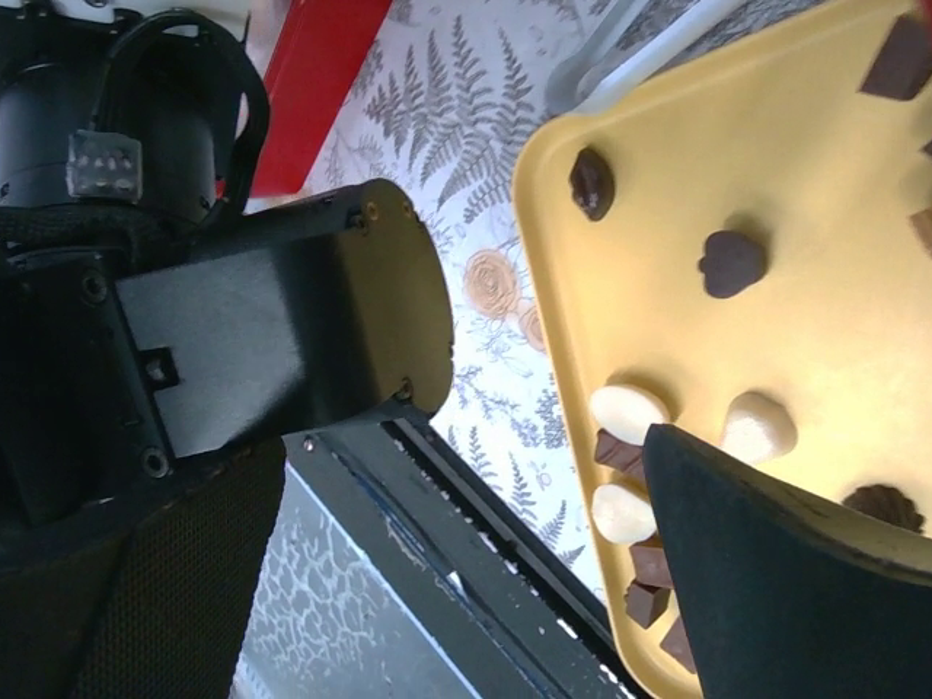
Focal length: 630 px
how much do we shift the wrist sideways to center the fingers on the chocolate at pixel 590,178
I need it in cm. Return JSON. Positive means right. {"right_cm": 5.5}
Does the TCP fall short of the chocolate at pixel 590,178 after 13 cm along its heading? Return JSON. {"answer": true}
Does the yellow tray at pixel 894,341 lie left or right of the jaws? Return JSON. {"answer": "right"}
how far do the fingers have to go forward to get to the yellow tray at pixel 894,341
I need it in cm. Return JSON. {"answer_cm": 7.2}
